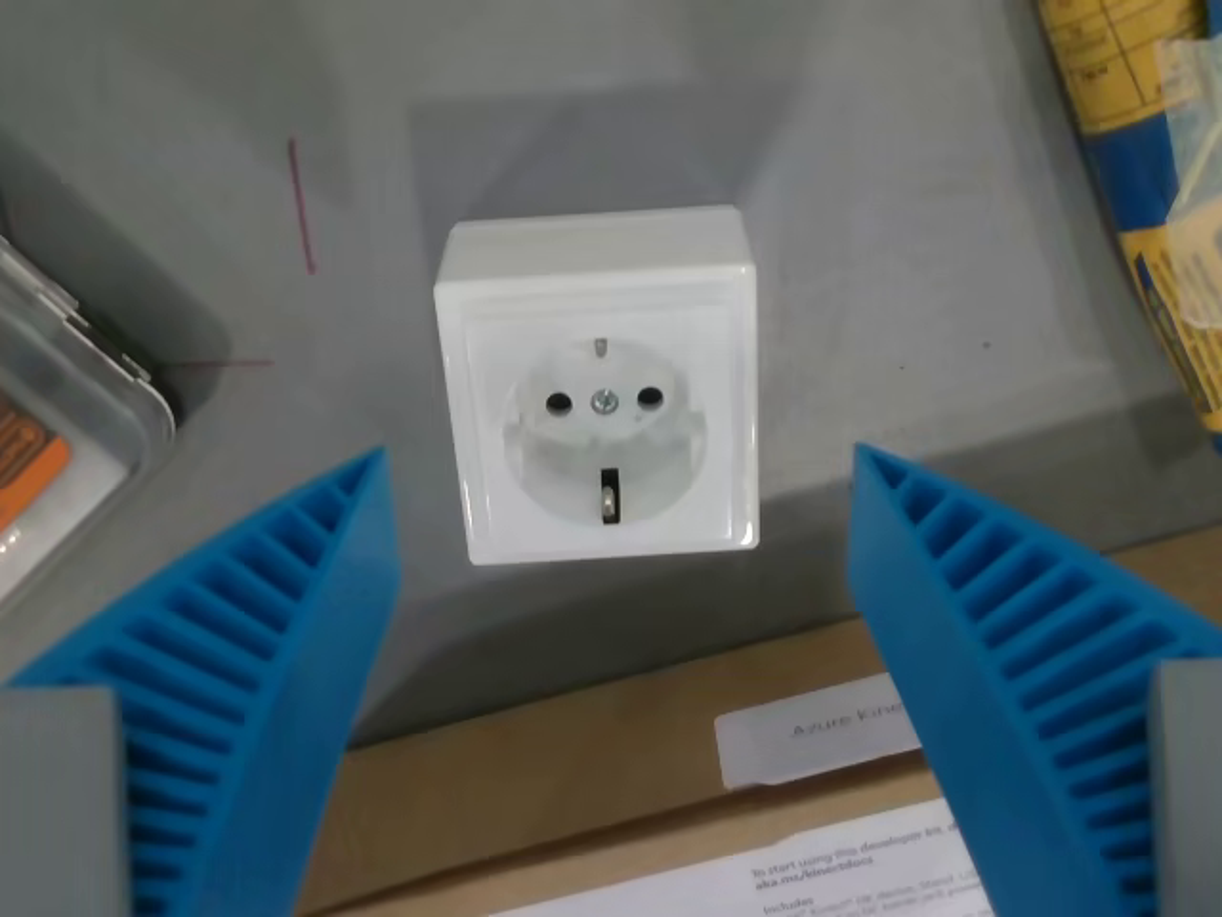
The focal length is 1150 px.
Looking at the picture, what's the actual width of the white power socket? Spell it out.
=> Two inches.
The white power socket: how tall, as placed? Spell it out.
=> Two inches.
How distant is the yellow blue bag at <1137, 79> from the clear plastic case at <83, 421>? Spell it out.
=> Nine inches.
